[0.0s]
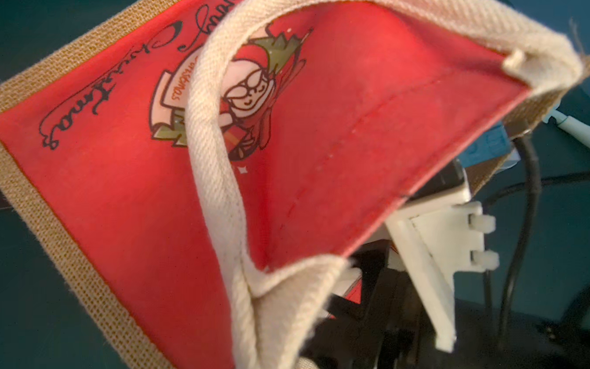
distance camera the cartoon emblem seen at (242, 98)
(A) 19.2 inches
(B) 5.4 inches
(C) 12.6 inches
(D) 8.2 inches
B
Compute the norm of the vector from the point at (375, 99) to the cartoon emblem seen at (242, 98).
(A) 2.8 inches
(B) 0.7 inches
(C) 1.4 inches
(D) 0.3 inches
A
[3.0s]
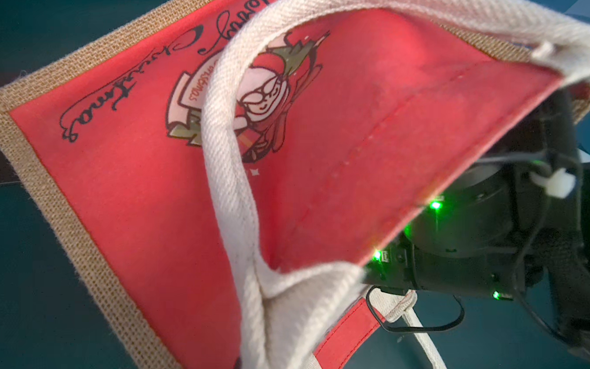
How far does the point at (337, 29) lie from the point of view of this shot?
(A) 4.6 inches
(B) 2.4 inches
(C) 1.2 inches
A
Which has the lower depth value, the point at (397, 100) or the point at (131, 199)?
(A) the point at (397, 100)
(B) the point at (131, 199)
A
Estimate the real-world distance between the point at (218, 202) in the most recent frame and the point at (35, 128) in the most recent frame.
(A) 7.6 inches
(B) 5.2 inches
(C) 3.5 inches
B
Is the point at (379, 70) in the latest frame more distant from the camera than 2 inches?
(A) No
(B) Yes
B
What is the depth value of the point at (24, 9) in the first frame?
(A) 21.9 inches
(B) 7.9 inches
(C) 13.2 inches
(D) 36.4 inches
C
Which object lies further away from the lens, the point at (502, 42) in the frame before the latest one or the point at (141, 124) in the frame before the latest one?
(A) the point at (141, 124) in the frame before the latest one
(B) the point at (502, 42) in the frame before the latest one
A
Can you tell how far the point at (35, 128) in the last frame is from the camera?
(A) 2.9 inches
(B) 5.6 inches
B
